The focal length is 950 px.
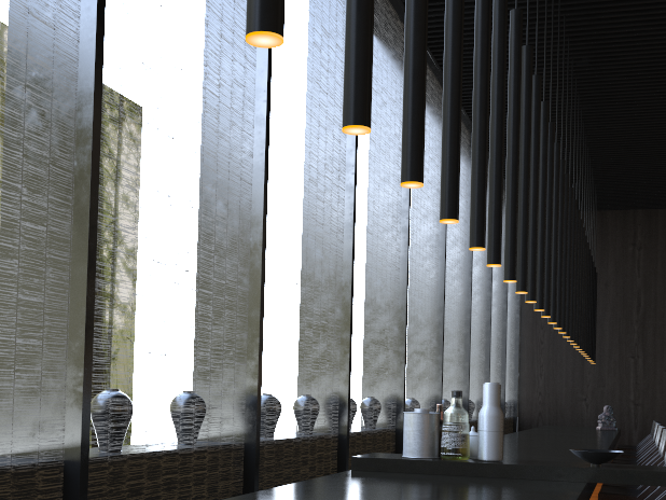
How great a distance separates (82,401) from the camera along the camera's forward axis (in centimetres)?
308

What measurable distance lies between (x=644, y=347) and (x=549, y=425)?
1814 mm

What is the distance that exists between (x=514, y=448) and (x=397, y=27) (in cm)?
329

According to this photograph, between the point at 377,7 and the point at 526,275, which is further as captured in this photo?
the point at 377,7

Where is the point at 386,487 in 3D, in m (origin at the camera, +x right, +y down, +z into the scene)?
(0.19, 0.86, 3.38)

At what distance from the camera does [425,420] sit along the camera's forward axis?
417 cm

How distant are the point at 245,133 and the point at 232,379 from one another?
3.96 ft

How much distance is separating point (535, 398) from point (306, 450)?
31.6 ft

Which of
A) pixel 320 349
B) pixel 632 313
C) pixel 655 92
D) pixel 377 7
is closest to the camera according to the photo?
pixel 320 349

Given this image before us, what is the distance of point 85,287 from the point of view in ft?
10.3

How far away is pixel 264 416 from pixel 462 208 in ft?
19.4

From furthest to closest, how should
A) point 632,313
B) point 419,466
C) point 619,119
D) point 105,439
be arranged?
1. point 632,313
2. point 619,119
3. point 419,466
4. point 105,439

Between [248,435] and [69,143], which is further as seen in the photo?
[248,435]

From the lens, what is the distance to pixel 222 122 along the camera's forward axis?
476cm

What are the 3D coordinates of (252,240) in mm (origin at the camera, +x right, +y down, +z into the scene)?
(-384, -40, 4621)

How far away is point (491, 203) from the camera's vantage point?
12.9ft

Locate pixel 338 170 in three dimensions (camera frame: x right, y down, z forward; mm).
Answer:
(38, -482, 6004)

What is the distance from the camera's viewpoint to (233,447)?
14.3ft

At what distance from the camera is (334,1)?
6.34 meters

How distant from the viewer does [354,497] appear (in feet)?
9.91

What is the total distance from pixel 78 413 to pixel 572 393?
12061 mm

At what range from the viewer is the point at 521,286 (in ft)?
15.8

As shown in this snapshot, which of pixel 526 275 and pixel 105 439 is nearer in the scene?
pixel 105 439
